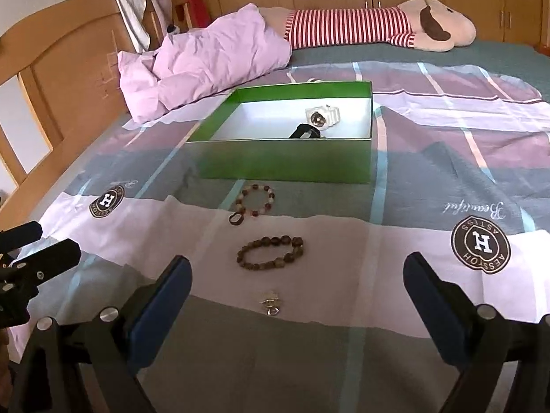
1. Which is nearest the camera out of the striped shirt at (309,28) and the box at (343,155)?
box
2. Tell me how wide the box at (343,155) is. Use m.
0.294
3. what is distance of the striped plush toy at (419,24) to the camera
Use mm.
852
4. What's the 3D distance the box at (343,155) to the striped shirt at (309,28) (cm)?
86.9
